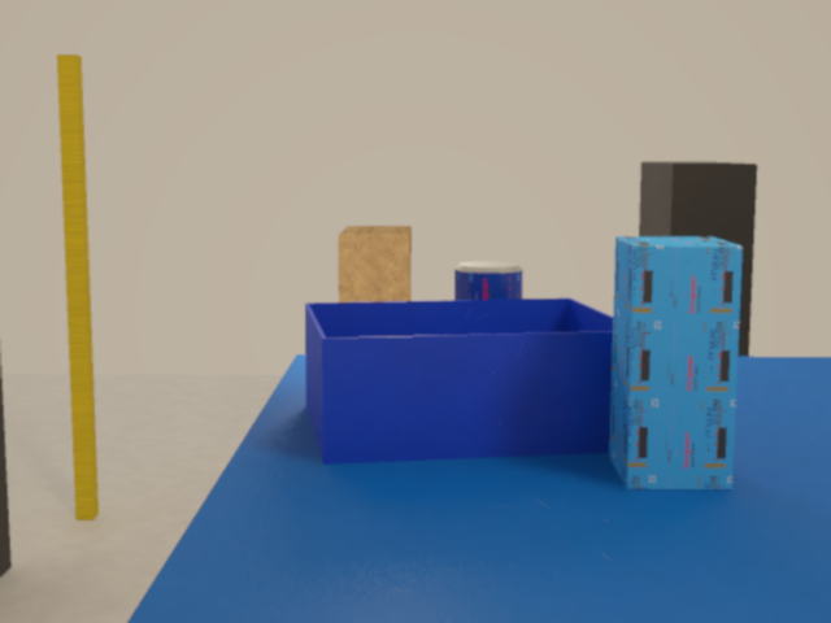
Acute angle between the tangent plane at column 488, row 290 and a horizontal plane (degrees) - 90 deg
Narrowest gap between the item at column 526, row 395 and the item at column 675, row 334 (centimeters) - 1.6 cm
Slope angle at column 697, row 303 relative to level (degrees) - 90 deg
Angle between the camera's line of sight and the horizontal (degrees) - 8 deg
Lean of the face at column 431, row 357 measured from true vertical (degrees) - 0 deg
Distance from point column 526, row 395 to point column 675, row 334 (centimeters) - 14.0 cm
